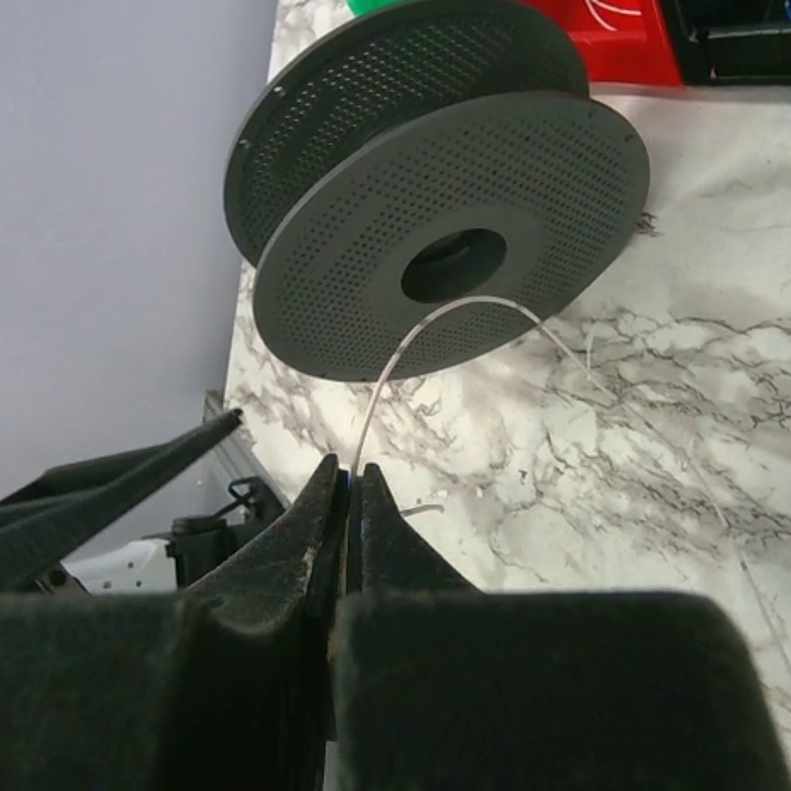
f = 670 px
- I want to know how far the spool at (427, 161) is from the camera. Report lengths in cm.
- 25.3 cm
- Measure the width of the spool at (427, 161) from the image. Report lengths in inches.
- 7.2 in
